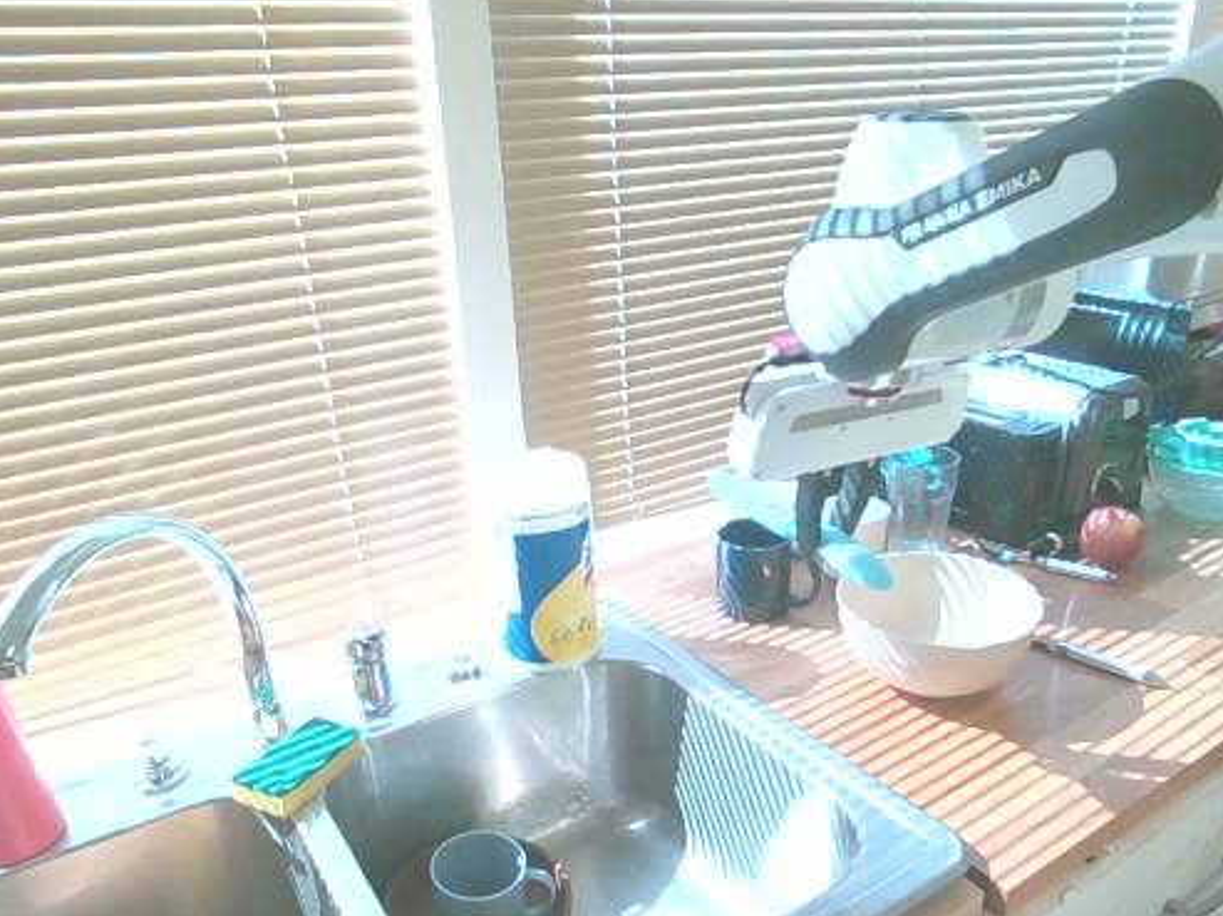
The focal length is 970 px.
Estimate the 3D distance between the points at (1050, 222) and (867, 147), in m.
0.224
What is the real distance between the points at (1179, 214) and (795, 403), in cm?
32.0
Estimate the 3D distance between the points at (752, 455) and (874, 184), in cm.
20.3
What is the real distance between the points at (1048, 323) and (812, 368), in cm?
16.8
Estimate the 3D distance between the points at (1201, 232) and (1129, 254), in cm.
3.0
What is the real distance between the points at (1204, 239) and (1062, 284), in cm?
16.3
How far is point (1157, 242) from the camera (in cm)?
41.5
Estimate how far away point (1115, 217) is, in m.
0.410
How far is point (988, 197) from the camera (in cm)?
45.6
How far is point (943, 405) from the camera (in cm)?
75.8
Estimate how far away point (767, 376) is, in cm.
69.8
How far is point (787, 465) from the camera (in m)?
0.734
